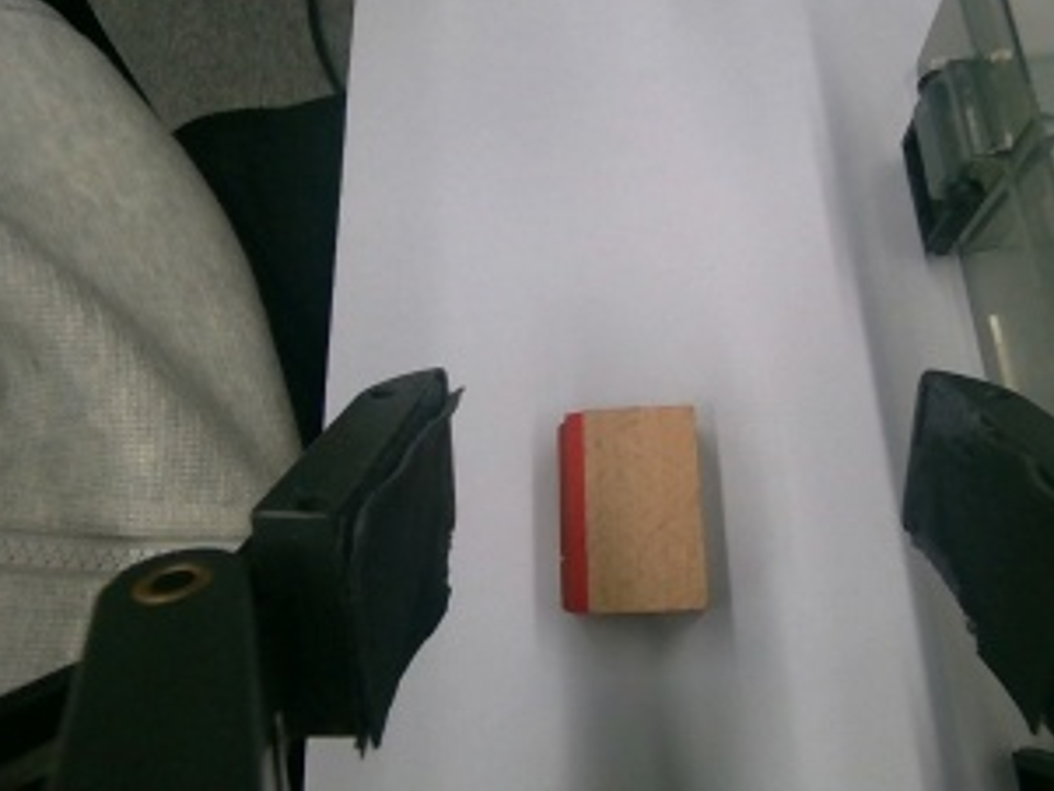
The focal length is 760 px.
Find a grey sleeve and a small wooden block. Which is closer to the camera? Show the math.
Grey sleeve: pixel (36, 355), depth ≈ 18.2 cm
Small wooden block: pixel (632, 509), depth ≈ 13.1 cm
Depths: 13.1 < 18.2
Closer to the camera: small wooden block
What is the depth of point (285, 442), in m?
0.22
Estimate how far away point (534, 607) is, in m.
0.14
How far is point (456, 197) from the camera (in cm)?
17.0
